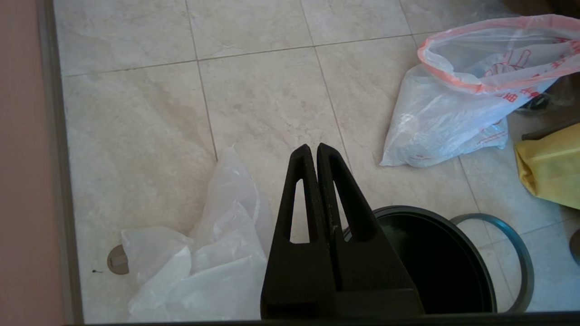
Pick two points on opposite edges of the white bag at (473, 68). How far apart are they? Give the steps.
Actual size ≈ 29.8 cm
Edge pixels: (463, 26), (493, 146)
Apparent size = √((493 - 463)² + (146 - 26)²) = 124 px
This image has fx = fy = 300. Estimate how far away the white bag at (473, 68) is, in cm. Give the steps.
Distance from the camera = focal length · actual size / apparent size = 300 · 29.8 / 124 = 72.1 cm
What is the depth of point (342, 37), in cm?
82.4
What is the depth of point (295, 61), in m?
0.78
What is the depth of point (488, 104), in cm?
63.8
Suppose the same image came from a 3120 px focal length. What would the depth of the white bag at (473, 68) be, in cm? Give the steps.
Distance from the camera = focal length · actual size / apparent size = 3120 · 29.8 / 124 = 749.8 cm
